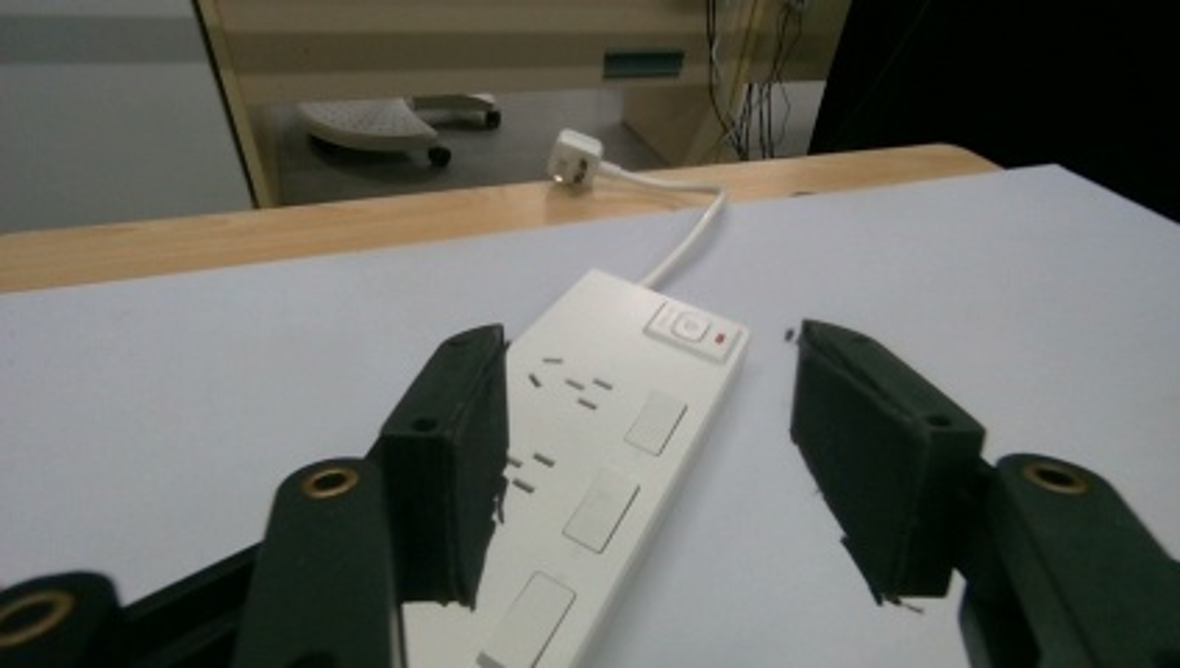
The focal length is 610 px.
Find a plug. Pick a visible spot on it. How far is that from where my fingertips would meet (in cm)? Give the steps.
Where the fingertips would meet: at (641, 374), depth ≈ 11.4 cm
Plug: at (574, 160), depth ≈ 43.9 cm
Ahead = object depth - fingertip depth = 43.9 - 11.4 = 32.5 cm
Right of the fingertips ≈ -2.1 cm
Down from the fingertips ≈ -13.4 cm
Total distance = √(ahead² + right² + down²) = √(32.5² + (-2.1)² + (-13.4)²) = 35.2 cm
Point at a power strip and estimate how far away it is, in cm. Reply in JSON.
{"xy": [624, 363], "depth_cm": 25.0}
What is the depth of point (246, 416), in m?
0.24
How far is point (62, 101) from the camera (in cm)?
104.9
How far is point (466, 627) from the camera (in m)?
0.16
